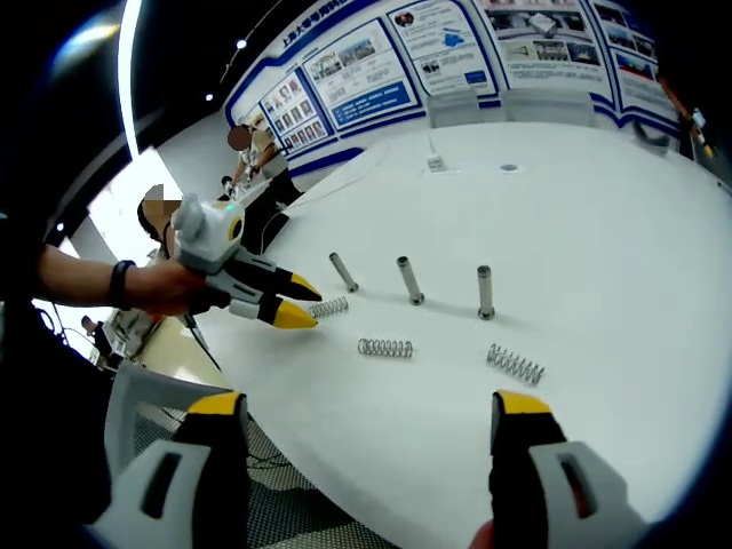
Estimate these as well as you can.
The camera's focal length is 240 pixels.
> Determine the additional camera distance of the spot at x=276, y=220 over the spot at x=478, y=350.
Looks like 45.0 centimetres.
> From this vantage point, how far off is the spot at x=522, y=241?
It's 25.6 centimetres away.
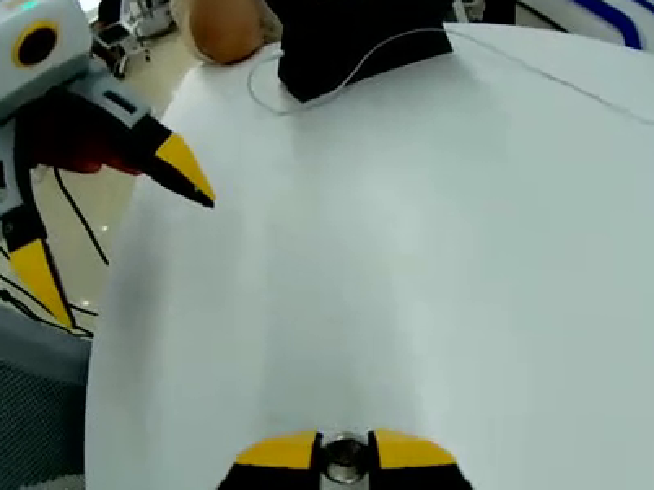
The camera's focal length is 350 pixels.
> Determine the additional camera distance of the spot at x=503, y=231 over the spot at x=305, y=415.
Looks like 4.7 centimetres.
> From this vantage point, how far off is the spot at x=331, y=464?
It's 9.5 centimetres away.
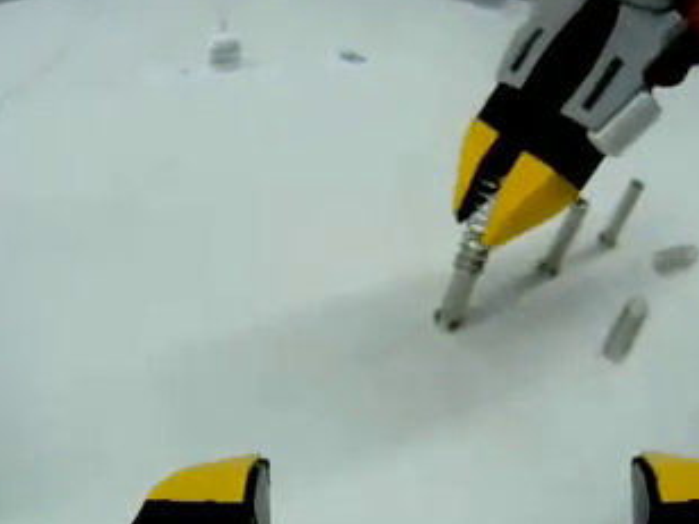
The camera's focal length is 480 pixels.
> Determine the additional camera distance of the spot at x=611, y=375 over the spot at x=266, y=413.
Looks like 3.2 centimetres.
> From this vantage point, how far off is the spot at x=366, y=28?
It's 67.5 centimetres away.
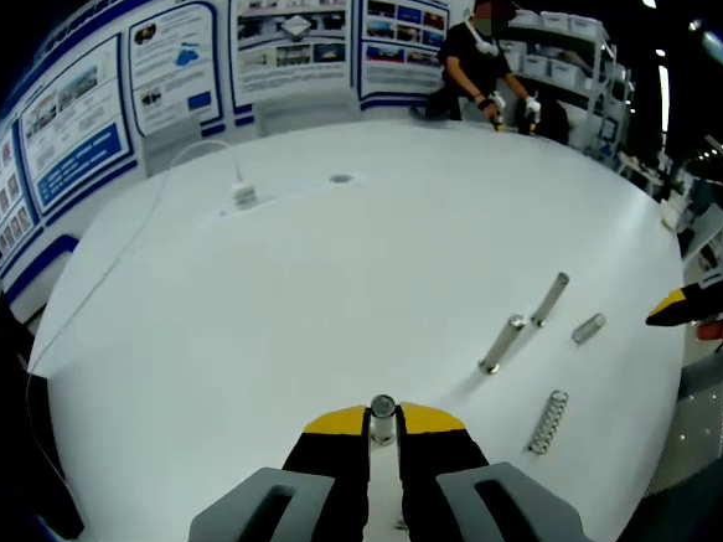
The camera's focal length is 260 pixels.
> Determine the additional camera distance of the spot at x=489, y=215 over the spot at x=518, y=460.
Looks like 23.7 centimetres.
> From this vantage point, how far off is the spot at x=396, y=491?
It's 11.6 centimetres away.
